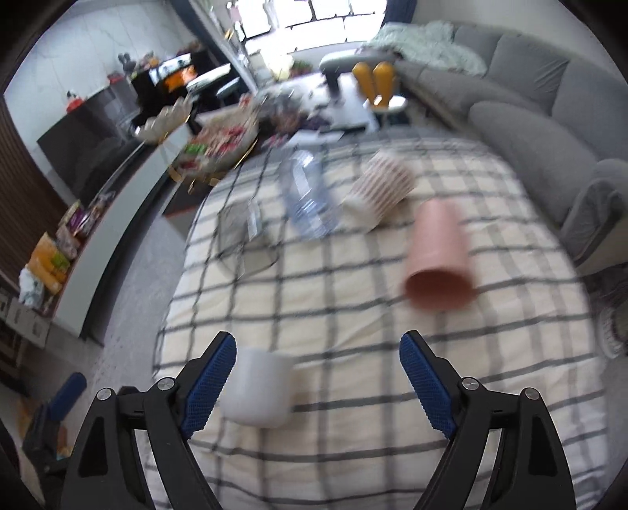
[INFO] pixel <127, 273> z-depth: 121.5 centimeters
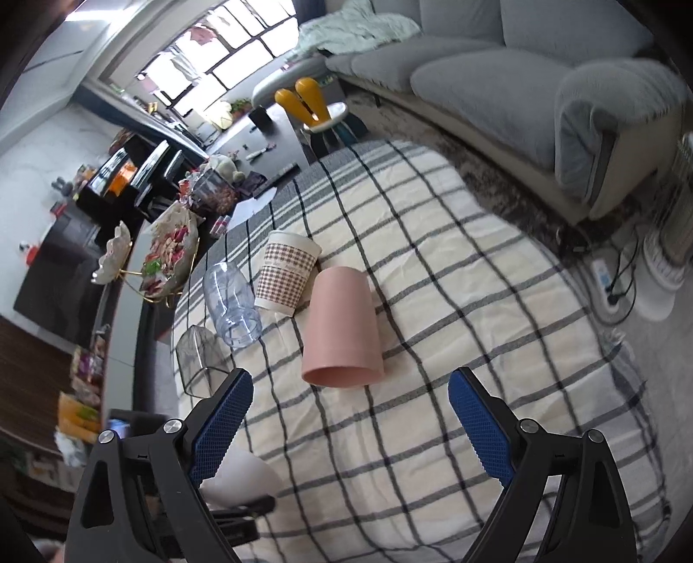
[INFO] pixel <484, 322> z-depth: 23.0 centimeters
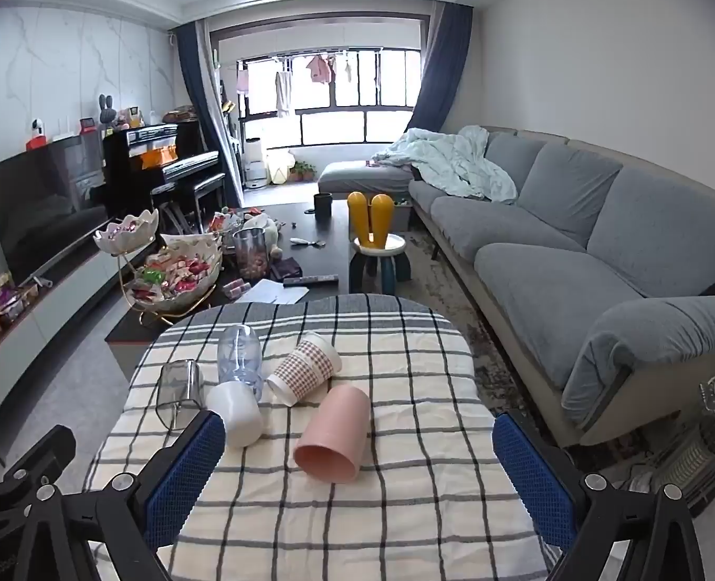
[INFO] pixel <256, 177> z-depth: 454.5 centimeters
